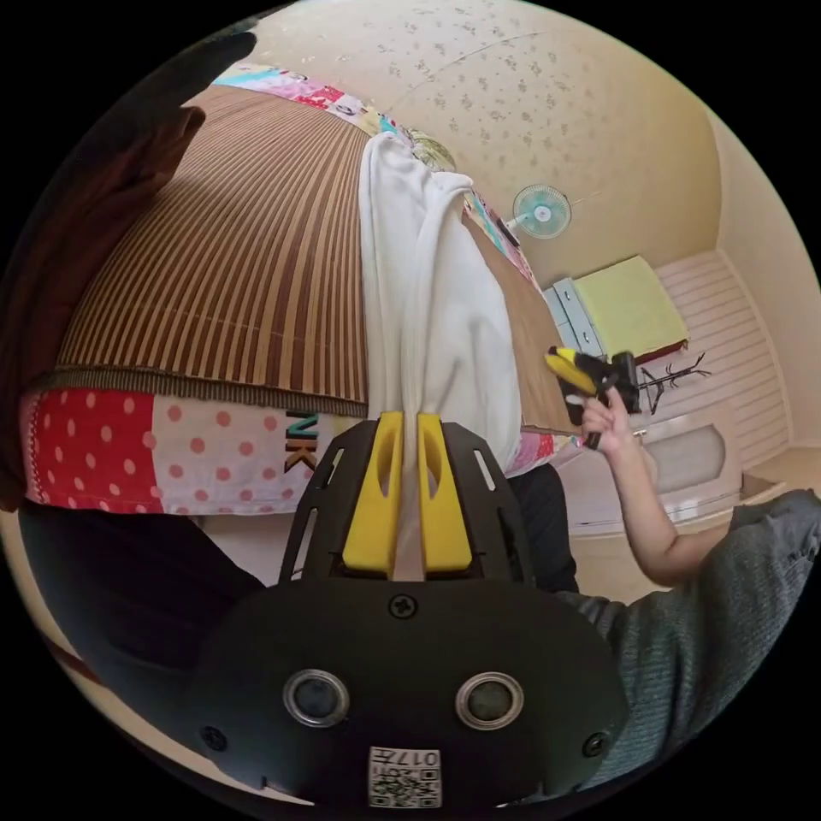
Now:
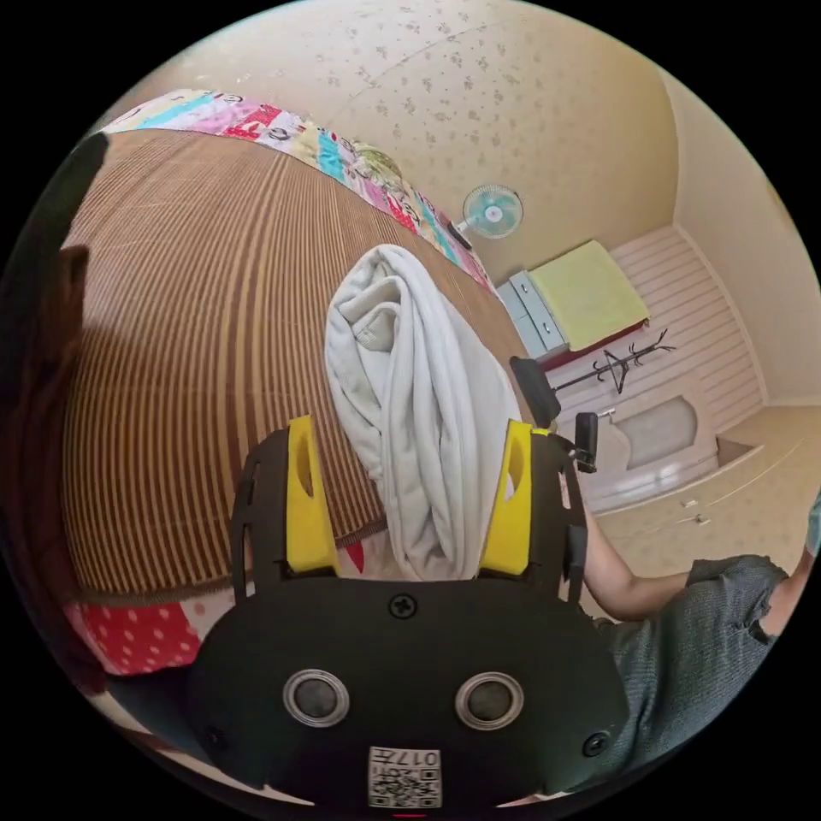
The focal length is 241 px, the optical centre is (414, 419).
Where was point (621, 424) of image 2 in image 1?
[650, 447]
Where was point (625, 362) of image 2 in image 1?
[661, 382]
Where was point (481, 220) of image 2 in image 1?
[530, 219]
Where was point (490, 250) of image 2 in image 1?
[537, 250]
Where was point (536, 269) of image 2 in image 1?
[581, 278]
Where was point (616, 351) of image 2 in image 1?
[653, 370]
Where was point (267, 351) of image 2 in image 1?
[333, 238]
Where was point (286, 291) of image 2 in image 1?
[356, 208]
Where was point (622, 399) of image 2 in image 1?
[654, 421]
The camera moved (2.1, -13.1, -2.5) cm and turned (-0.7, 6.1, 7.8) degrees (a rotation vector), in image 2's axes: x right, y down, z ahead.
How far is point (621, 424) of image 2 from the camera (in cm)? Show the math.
Match in image 1: (650, 447)
Lens distortion: too large to triangulate
Depth ≈ 234.8 cm
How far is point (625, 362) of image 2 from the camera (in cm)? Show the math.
Match in image 1: (661, 382)
Lens distortion: too large to triangulate
Depth ≈ 213.2 cm
